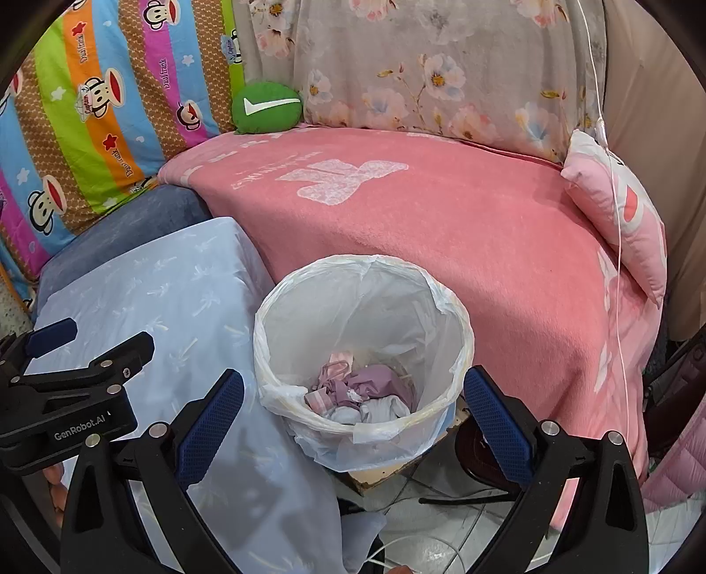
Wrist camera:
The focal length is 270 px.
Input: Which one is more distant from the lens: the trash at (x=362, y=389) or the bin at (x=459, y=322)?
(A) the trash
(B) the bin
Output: (A)
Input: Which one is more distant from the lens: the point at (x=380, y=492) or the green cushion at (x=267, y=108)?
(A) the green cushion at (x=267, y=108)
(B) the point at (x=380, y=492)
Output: (A)
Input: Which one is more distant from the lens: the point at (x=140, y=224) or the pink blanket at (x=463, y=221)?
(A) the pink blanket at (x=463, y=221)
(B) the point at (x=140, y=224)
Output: (B)
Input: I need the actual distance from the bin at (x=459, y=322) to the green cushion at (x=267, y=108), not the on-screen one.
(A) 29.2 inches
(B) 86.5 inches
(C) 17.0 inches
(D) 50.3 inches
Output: (D)
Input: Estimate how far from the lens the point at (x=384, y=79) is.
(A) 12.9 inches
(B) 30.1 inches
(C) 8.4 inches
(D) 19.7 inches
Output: (B)
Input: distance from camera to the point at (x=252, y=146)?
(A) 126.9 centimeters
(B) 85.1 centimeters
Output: (B)
